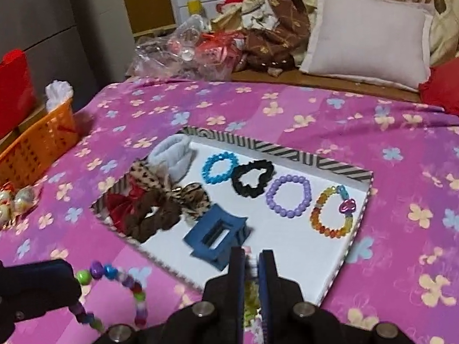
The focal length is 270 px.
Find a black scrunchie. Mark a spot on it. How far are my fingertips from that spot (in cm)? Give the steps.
Where the fingertips would meet: at (249, 261), depth ≈ 12.9 cm
Black scrunchie: at (243, 189), depth ≈ 36.3 cm
Forward = object depth - fingertip depth = 36.3 - 12.9 = 23.4 cm
Right of the fingertips ≈ -0.6 cm
Down from the fingertips ≈ -3.4 cm
Straight-line distance = √(forward² + right² + down²) = √(23.4² + (-0.6)² + (-3.4)²) = 23.7 cm
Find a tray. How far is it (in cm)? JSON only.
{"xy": [308, 258], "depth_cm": 28.3}
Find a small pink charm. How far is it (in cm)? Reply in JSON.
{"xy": [347, 205], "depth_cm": 32.1}
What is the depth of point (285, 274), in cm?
27.4
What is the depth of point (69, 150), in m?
0.58
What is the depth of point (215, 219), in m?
0.31
